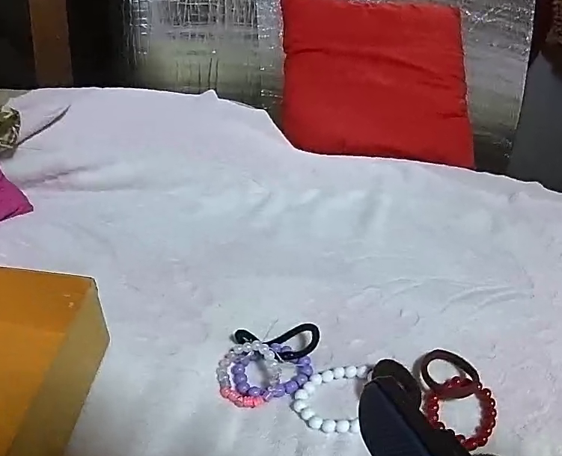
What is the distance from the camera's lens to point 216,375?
1.048ft

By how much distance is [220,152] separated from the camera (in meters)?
0.658

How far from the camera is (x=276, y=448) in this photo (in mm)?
271

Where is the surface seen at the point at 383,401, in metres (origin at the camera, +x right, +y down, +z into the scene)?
(0.026, 0.039, 0.101)

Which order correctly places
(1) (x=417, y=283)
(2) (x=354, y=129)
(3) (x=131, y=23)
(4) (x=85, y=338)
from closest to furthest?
(4) (x=85, y=338), (1) (x=417, y=283), (2) (x=354, y=129), (3) (x=131, y=23)

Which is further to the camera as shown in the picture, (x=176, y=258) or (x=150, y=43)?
(x=150, y=43)

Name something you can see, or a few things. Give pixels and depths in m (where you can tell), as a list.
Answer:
- dark red ring (445, 370)
- red bead bracelet (465, 407)
- white bead bracelet (325, 400)
- red cushion (376, 79): 0.873 m

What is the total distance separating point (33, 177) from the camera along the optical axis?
1.965ft

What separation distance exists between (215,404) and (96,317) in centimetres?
10.3

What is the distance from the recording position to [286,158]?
0.685 m

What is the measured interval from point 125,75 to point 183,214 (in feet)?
2.309

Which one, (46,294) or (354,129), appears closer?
(46,294)

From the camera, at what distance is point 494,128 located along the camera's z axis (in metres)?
1.052

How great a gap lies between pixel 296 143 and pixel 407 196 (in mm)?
290

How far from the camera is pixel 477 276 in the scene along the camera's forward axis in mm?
459

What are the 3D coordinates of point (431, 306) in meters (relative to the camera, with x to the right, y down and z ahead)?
(0.143, 0.069, 0.409)

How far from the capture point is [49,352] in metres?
0.298

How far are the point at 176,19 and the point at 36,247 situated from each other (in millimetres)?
758
